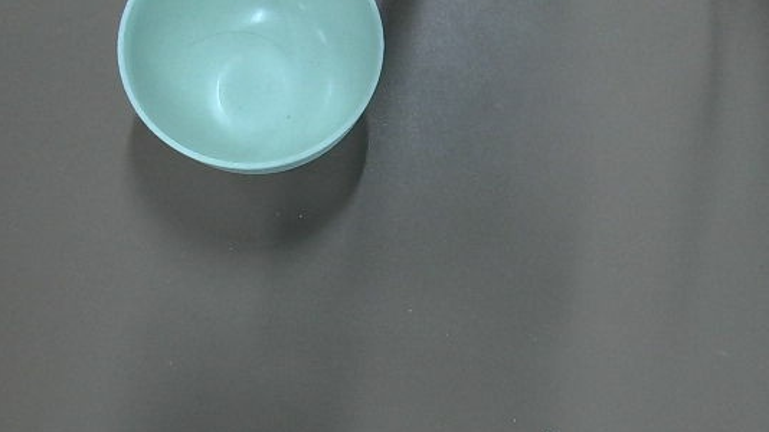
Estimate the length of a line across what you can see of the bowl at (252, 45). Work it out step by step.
Physical size ~ 13.4 cm
Opposite edges: (118, 51), (382, 51)
Size in the image = 382 - 118 = 264 px
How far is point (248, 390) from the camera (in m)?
0.36
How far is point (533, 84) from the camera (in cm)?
39.8
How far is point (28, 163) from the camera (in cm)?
38.2
